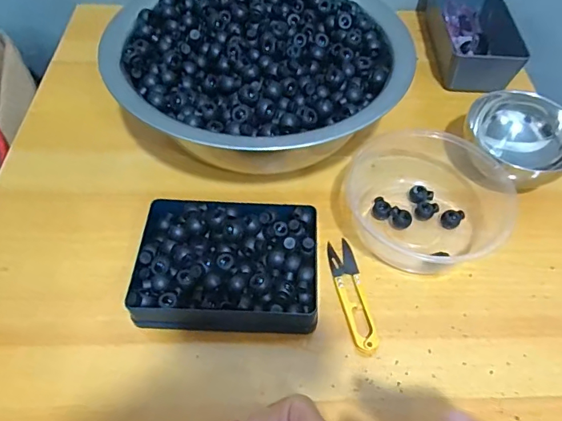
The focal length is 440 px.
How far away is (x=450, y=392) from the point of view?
32.1cm

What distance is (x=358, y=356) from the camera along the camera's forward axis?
13.27 inches

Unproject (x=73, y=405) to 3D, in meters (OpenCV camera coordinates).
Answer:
(-0.147, 0.139, 0.311)

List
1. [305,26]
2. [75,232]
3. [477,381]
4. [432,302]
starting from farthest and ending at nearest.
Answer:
[305,26], [75,232], [432,302], [477,381]

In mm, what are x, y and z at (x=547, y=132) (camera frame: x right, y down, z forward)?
(265, -77, 432)

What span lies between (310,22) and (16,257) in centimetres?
36.4

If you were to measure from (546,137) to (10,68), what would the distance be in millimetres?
635

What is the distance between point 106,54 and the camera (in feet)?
1.362

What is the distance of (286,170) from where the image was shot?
17.35 inches

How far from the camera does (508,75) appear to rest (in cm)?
51.4

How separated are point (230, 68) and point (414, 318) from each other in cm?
28.7

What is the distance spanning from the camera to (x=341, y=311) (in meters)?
0.360

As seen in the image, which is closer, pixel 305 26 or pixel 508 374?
pixel 508 374

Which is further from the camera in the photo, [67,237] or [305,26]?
[305,26]

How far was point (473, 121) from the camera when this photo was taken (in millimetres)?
438

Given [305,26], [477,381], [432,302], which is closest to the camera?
[477,381]

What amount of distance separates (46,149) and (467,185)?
0.435 m

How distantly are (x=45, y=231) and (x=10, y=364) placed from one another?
12.5 centimetres

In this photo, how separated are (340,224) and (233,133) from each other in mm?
132

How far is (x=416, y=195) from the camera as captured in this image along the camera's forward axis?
426 mm

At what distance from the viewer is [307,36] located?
0.461 metres

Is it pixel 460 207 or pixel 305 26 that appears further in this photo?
pixel 305 26

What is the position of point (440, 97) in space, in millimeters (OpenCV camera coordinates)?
(201, -140, 553)
